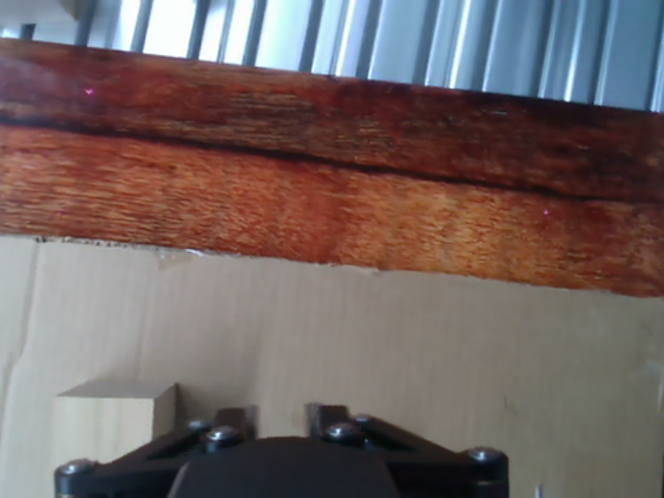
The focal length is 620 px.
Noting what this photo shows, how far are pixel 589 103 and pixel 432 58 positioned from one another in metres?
0.113

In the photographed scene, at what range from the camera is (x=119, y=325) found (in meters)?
0.420

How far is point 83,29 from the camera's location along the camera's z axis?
43.7 centimetres

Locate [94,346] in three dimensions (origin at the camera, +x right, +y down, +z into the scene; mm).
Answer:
(-161, 66, 418)

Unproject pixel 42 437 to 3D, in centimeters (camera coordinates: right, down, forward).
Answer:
(-19.5, 12.7, 41.3)

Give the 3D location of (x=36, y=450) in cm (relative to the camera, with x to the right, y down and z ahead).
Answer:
(-19.9, 13.5, 41.2)

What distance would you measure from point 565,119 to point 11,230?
39.3cm

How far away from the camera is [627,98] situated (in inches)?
17.70

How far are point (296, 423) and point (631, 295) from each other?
0.243m

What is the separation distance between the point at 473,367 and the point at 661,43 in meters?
0.262

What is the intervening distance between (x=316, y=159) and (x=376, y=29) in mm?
102

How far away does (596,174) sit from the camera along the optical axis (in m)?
0.444

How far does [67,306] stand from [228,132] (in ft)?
0.539

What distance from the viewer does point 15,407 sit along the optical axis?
413 millimetres

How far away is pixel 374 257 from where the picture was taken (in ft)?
1.429

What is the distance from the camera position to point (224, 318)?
0.422m

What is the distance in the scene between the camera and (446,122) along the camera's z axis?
44.2 centimetres

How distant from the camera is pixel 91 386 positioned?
15.47 inches
